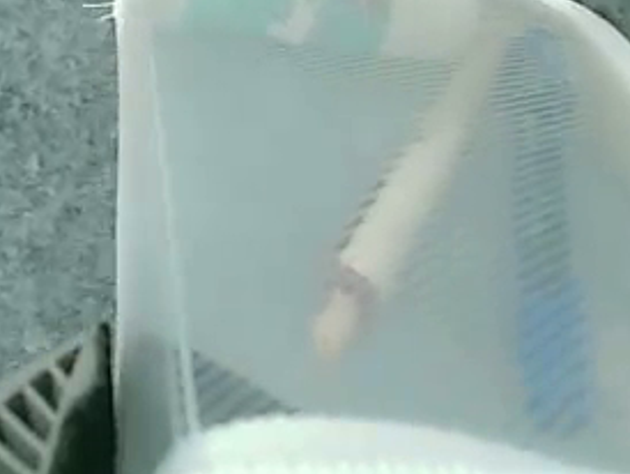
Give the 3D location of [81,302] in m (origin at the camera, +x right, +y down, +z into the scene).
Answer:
(-0.058, 0.016, 0.256)

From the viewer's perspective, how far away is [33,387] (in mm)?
124

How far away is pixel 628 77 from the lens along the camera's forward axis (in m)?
0.257

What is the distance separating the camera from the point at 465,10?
0.256 m

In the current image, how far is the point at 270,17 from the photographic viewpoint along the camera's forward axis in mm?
246

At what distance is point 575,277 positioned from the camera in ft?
0.799

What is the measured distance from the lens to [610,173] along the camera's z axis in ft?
0.834

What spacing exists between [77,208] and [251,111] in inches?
2.07

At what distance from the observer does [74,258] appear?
255mm

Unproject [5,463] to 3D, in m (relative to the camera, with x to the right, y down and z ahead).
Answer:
(-0.032, 0.024, 0.107)

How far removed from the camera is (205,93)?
237 millimetres

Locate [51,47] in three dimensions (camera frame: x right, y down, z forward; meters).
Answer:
(-0.065, -0.047, 0.253)

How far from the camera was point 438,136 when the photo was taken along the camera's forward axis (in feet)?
0.821

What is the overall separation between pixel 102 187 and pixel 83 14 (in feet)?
0.140
